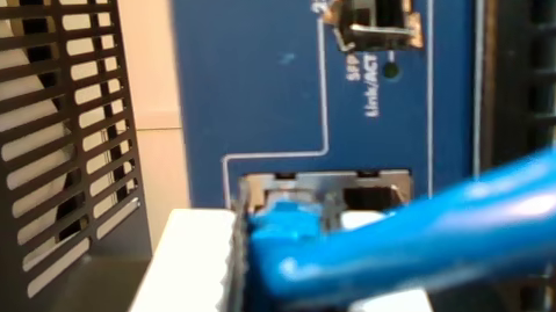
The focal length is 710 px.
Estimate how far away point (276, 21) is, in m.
0.102
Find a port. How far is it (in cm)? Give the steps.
Position in the image: (370, 13)
Edges: (330, 5), (413, 2)
Span in pixels = sqrt((413 - 330)^2 + (5 - 2)^2) = 83 px
Real span: about 1.1 cm
Distance = focal length * real span / span in pixels = 710 * 1.1 / 83 = 9.4 cm
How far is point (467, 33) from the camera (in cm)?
9.9
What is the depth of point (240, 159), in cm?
11.0
